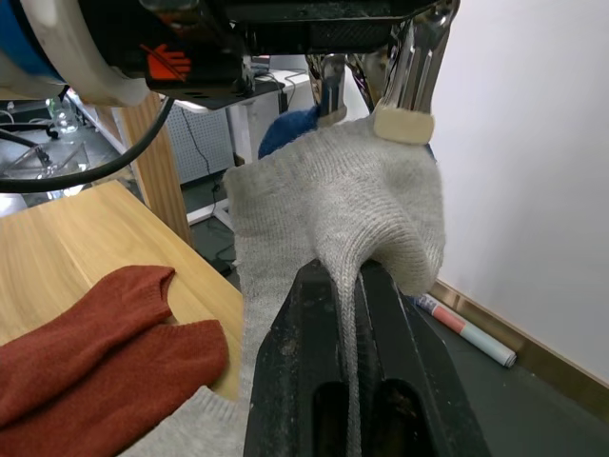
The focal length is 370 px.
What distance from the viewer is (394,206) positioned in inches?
3.65

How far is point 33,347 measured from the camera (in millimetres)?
273

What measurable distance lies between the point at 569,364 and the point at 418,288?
1021 millimetres

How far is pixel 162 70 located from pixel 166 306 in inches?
9.90

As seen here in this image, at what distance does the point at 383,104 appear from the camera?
128mm

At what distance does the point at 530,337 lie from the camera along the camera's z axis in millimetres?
926

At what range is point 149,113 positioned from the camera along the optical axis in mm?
425

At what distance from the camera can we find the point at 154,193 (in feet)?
1.531

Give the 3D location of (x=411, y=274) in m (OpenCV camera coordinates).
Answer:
(0.028, 0.012, 0.095)

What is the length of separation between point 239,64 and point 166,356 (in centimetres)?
24.1

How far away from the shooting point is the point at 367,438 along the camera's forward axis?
0.064m

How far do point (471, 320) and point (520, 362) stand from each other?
0.156 metres

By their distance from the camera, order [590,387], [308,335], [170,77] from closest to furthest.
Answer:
[308,335] → [170,77] → [590,387]

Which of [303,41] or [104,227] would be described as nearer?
[303,41]

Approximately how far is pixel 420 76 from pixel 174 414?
0.786 ft

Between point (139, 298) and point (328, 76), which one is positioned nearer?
point (328, 76)

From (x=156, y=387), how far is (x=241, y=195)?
189mm

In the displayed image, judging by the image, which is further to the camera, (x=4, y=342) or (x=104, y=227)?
(x=104, y=227)

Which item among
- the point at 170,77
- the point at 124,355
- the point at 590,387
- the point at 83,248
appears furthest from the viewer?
the point at 590,387

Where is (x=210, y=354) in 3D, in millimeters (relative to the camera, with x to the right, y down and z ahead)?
(-69, 96, 276)

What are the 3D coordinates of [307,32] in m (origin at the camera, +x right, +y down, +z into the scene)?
(0.001, -0.058, 0.110)

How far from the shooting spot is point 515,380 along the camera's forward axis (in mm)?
933

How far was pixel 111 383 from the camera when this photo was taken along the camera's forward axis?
257 millimetres
